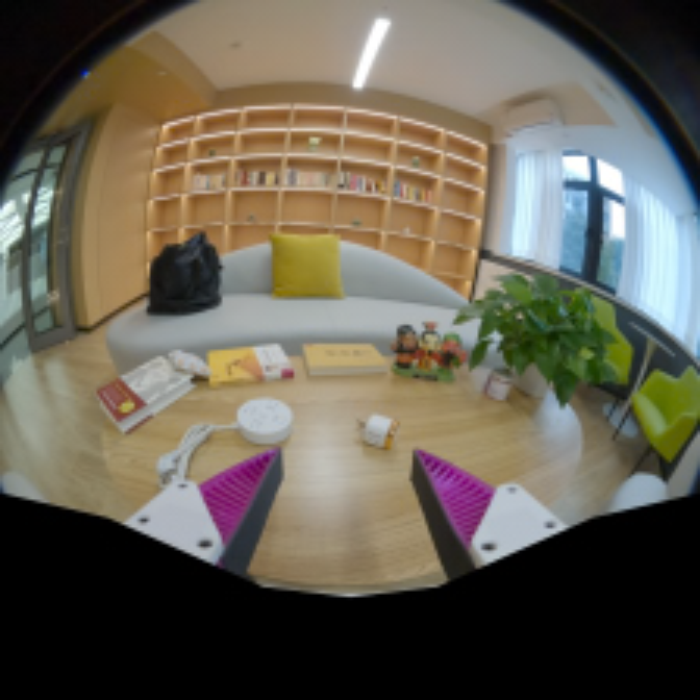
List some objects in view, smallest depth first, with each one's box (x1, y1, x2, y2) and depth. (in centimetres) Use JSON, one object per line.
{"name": "red and white book", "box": [97, 356, 194, 434], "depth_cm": 39.0}
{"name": "white round power strip", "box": [238, 397, 294, 444], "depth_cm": 43.8}
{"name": "green potted plant", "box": [453, 275, 616, 406], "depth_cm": 51.4}
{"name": "colorful cartoon figurine", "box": [391, 325, 419, 369], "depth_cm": 67.1}
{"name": "colorful cartoon figurine", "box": [416, 322, 441, 372], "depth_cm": 67.1}
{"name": "colorful cartoon figurine", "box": [441, 334, 466, 369], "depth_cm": 67.4}
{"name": "yellow and white book", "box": [303, 344, 388, 375], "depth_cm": 67.8}
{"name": "black backpack", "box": [147, 231, 222, 316], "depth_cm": 96.9}
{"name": "yellow pillow", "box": [269, 234, 344, 297], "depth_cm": 138.9}
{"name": "gray sofa", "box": [106, 241, 478, 375], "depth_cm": 160.2}
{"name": "wooden bookshelf", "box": [147, 103, 488, 297], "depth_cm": 261.4}

